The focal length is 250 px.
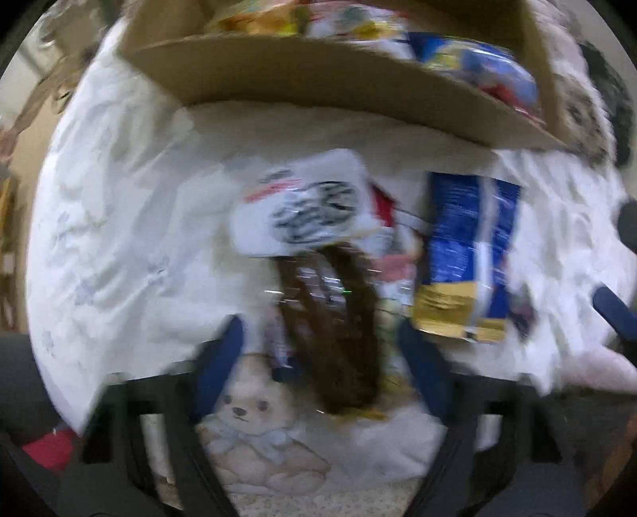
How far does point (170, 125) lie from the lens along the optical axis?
13.6cm

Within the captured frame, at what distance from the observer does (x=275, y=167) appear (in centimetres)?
14.4

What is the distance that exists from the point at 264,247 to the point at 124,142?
0.15 m

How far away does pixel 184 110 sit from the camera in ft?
0.46

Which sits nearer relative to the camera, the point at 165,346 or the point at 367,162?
the point at 165,346

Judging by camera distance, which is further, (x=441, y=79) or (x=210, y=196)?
(x=210, y=196)

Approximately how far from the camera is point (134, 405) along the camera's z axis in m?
0.05

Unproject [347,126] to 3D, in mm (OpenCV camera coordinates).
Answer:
(19, -91, 156)

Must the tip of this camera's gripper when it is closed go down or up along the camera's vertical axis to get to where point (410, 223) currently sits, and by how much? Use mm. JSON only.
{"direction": "up", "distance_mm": 55}

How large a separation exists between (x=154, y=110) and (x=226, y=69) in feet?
0.30

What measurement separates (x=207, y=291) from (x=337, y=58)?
0.14 metres

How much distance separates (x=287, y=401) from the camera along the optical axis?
12.1cm

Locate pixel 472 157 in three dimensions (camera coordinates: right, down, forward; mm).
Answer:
(130, -84, 168)

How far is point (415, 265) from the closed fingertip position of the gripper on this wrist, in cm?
6.2

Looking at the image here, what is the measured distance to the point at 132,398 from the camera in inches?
2.00

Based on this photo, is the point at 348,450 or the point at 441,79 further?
the point at 348,450

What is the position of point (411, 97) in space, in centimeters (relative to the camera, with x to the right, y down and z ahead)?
(5.4, -9.3, 11.6)

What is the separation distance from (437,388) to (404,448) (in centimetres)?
11.0

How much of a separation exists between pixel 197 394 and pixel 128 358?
98 mm

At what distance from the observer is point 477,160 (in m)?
0.17

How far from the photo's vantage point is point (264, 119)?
0.483 feet

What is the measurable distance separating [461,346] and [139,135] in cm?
28.0

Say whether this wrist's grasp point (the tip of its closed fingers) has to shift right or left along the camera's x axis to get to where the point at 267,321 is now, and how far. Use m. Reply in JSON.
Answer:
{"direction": "left", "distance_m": 0.029}

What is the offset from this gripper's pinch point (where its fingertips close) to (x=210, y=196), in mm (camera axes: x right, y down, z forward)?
(-66, -70, 6)

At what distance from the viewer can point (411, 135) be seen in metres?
0.16
